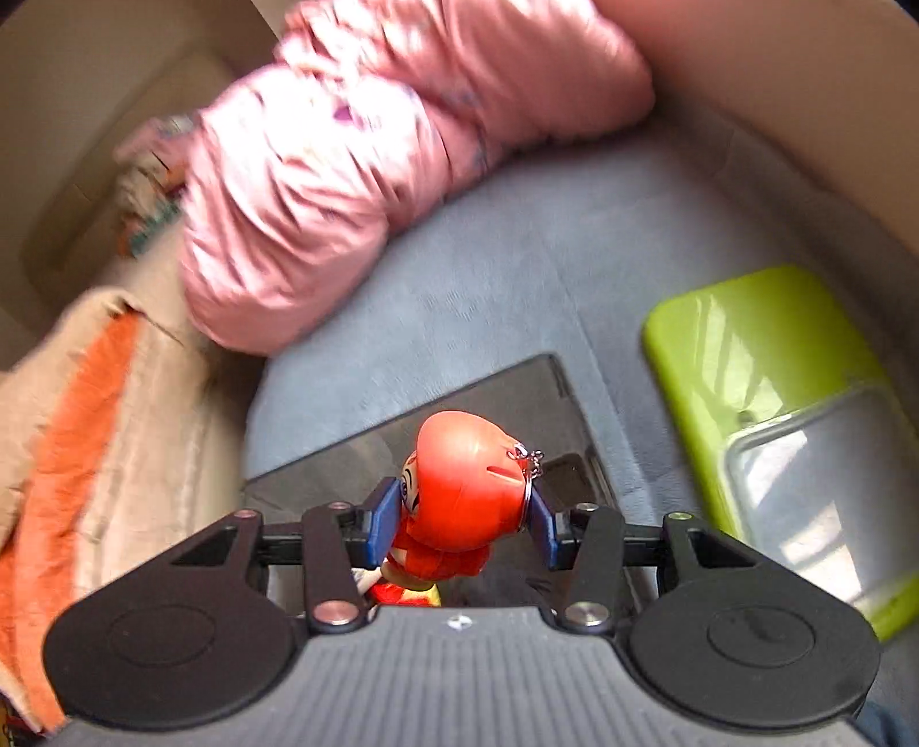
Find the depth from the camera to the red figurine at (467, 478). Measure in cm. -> 12.0cm
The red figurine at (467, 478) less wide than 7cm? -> yes
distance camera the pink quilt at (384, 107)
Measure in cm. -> 51.6cm
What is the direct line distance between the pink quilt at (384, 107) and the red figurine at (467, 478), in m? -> 0.600m
